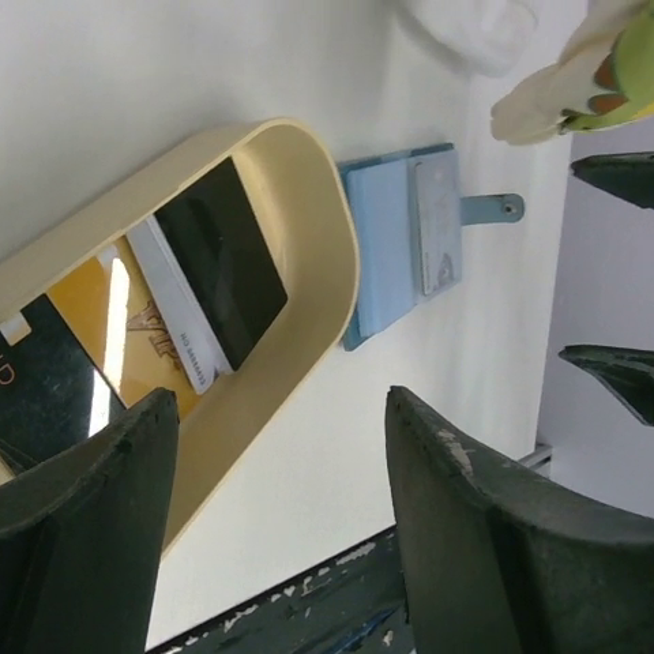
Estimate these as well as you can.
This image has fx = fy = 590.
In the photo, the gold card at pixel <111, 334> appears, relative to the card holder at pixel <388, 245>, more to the left.
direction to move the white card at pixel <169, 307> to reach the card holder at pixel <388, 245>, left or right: right
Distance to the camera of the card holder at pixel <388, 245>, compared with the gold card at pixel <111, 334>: farther.
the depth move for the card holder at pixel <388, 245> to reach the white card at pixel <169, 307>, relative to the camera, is closer
